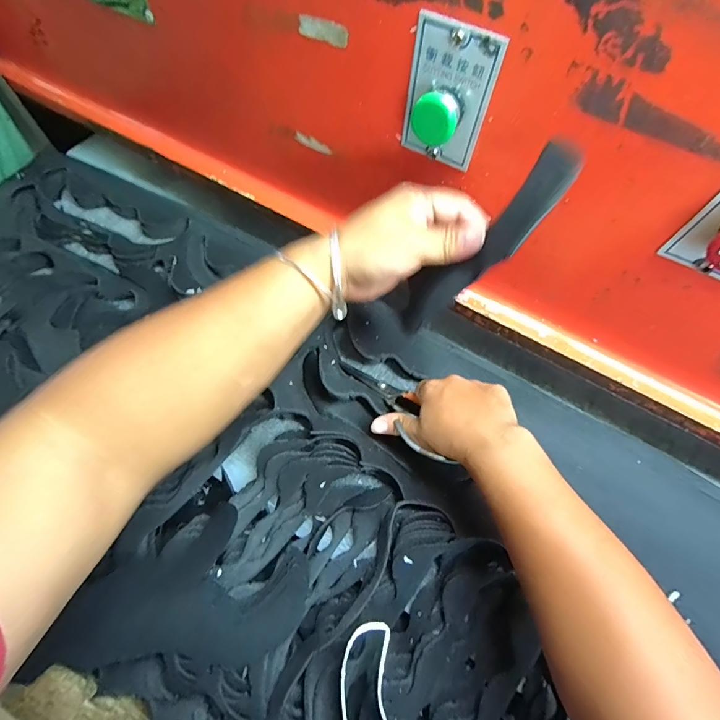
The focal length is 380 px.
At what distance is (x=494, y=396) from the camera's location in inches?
13.79

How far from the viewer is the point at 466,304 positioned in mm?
406

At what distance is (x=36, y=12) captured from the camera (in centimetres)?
44.0

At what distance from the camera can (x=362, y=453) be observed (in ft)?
1.248

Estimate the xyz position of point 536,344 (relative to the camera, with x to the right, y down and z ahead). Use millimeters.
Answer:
(183, -16, 395)

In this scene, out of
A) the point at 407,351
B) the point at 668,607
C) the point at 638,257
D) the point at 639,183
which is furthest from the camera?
the point at 407,351

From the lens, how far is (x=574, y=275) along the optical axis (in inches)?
13.16

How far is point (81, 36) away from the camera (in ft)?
1.490

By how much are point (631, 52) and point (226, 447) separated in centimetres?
43.4

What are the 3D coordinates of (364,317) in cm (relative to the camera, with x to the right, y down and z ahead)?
(0.5, -5.1, 45.1)

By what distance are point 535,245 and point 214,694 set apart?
45.5 centimetres

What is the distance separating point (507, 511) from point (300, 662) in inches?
8.76

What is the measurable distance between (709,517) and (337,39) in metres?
0.545

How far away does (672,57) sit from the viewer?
19.8 cm

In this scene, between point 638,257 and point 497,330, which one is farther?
point 497,330

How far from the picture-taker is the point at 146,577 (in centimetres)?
32.3

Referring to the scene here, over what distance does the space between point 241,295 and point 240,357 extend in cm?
4.5

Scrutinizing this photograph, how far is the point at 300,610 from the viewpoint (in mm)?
337

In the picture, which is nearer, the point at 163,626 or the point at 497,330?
the point at 163,626

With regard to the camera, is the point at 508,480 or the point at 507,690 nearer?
the point at 508,480

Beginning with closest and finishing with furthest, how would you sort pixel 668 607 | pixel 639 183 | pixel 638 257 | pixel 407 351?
pixel 668 607 → pixel 639 183 → pixel 638 257 → pixel 407 351

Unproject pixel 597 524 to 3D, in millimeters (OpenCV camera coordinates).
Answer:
(164, 113, 262)

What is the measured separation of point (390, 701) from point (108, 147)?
813 millimetres
